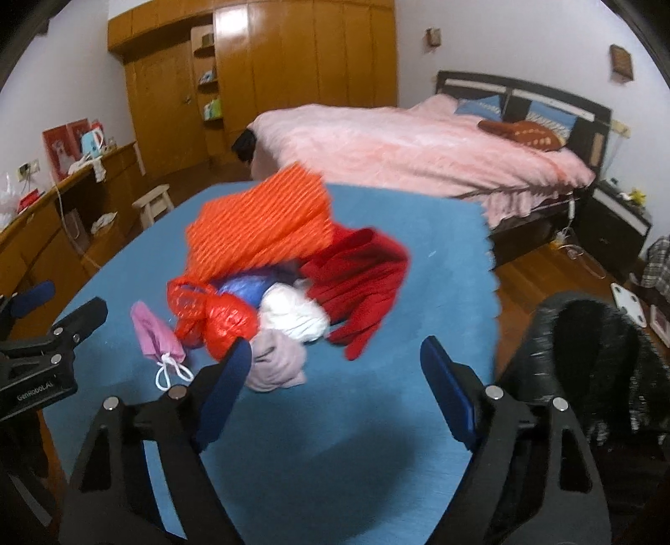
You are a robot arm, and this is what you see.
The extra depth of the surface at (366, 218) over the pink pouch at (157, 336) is 0.20 m.
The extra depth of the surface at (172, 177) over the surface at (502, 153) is 1.90 m.
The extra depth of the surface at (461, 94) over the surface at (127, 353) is 1.67 m.
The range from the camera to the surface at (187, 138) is 2.62 m.
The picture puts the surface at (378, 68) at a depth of 2.51 m.
